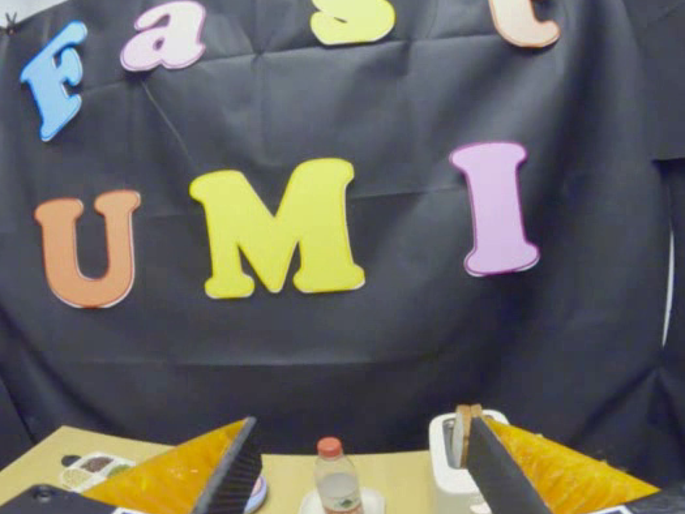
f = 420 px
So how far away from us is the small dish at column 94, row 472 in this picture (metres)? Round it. 0.63 metres
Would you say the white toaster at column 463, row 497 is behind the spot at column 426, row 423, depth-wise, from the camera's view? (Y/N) N
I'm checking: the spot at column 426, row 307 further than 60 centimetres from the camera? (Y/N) Y
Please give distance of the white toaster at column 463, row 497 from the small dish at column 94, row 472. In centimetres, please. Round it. 71 centimetres
